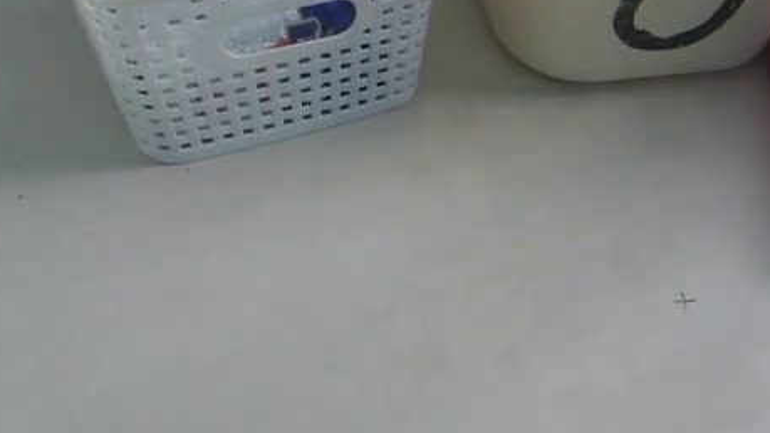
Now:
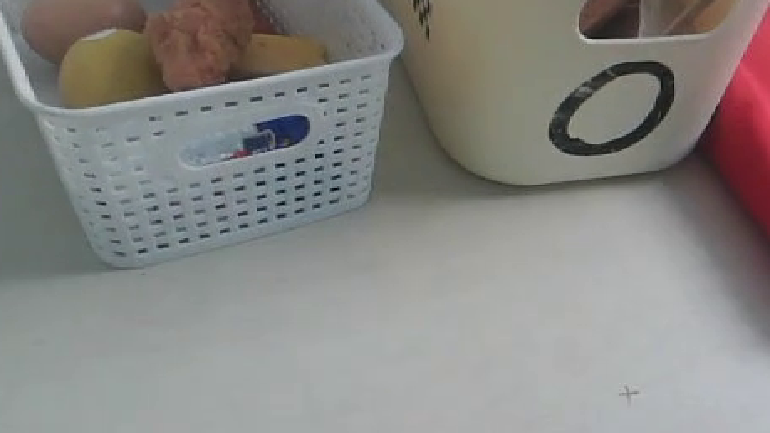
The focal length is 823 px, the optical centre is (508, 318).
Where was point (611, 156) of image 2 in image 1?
[679, 52]
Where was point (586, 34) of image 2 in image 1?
out of view
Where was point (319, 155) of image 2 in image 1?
[365, 45]
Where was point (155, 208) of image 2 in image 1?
[198, 100]
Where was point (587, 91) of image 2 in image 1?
out of view
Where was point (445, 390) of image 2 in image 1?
[495, 297]
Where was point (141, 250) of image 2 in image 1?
[185, 145]
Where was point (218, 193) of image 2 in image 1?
[262, 85]
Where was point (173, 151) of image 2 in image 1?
[215, 37]
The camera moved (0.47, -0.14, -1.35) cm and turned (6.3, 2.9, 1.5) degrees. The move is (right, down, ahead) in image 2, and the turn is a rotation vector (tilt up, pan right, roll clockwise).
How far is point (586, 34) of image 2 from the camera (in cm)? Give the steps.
Same point in image 1: out of view, so can't triangulate
Depth: about 37.5 cm
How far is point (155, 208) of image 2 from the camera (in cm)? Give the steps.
Same point in image 1: (198, 100)
Lens distortion: small
Without the rotation = (198, 100) rotated by (-6.3, -2.9, -1.5) degrees = (153, 200)
Shift in y = 200 - 208 = -8 px, too small to triangulate
Depth: about 33.7 cm
